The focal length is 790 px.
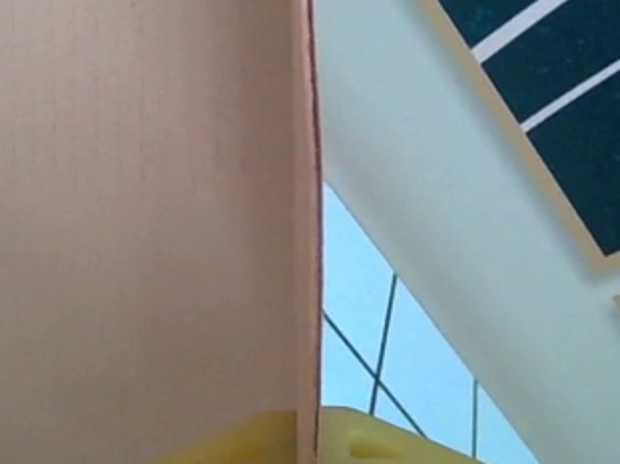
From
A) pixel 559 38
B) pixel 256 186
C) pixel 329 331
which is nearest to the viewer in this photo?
pixel 256 186

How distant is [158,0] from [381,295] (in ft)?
1.248

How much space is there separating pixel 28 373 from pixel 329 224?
34.6 centimetres

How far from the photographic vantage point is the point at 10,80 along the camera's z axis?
0.412 feet

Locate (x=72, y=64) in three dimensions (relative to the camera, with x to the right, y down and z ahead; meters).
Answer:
(-0.038, -0.027, 0.123)

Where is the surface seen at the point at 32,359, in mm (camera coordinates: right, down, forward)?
(-45, 21, 128)

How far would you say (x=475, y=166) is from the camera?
19.82 inches

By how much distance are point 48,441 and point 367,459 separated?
0.227 ft

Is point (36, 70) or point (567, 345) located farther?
point (567, 345)

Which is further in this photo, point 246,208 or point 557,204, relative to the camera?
point 557,204

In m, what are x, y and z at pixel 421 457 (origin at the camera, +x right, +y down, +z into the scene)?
(0.011, 0.022, 0.080)

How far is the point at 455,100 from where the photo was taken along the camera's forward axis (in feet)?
1.582

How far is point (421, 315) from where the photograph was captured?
0.522 m

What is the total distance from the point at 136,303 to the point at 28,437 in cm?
3.0

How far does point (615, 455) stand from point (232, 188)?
0.572 metres

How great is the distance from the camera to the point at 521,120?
1.581ft

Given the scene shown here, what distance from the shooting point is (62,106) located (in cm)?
12.4

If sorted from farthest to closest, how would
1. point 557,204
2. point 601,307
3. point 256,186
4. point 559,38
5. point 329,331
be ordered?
point 601,307 > point 557,204 > point 559,38 > point 329,331 > point 256,186

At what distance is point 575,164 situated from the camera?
491 mm

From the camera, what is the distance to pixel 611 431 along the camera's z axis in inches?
23.53

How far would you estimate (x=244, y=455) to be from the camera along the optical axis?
0.267ft

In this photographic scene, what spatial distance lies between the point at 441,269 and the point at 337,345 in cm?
15.0

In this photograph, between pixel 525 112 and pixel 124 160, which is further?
pixel 525 112
